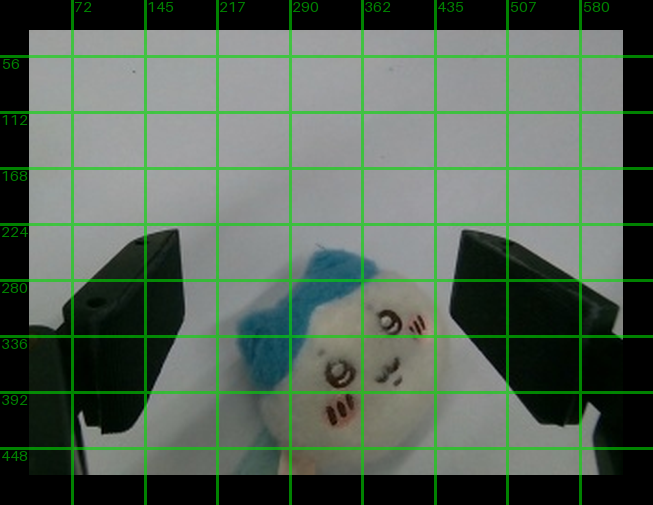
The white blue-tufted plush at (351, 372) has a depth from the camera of 109 mm.
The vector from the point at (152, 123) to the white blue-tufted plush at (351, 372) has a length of 137 mm.
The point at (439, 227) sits 177 mm from the camera.
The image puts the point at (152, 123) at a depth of 172 mm.
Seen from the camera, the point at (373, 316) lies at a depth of 116 mm.
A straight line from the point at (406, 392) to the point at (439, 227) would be 86 mm long.
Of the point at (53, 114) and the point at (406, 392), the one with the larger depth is the point at (53, 114).
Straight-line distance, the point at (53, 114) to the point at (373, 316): 160 mm.
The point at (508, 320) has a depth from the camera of 90 mm.
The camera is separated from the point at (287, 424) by 107 mm.
